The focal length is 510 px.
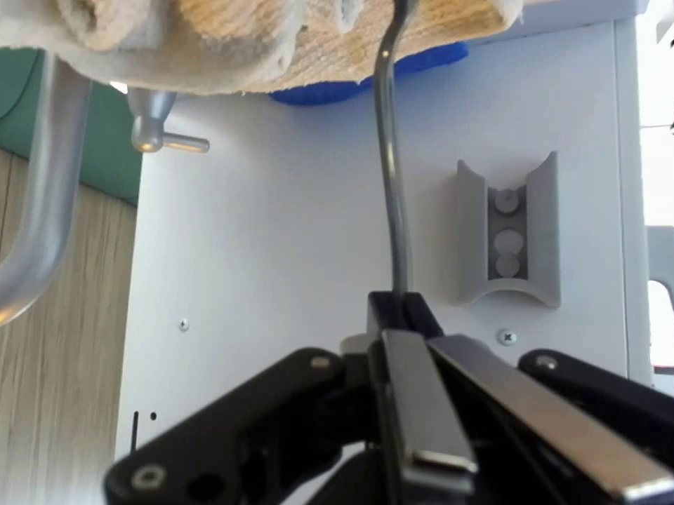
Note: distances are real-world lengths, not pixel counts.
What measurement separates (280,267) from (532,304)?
13.7cm

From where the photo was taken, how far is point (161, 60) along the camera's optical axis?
177mm

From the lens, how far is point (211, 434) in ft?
0.283

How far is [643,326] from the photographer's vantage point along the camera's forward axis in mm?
235

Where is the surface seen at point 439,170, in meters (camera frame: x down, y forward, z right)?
(-0.044, 0.278, 0.054)

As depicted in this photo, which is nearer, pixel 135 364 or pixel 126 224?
pixel 135 364

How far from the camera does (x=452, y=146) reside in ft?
0.911

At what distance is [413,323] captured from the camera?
15.1cm

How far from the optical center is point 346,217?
29.3 centimetres

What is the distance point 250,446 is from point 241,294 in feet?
0.739

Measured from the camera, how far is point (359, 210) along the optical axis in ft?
0.953

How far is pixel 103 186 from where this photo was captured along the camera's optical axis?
185.7cm

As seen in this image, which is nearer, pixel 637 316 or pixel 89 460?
pixel 637 316

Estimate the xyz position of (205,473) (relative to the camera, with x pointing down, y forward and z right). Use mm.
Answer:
(34, 78, -20)

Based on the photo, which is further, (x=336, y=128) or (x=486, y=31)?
(x=336, y=128)

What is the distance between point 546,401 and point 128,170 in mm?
1851

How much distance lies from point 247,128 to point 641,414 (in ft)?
0.891
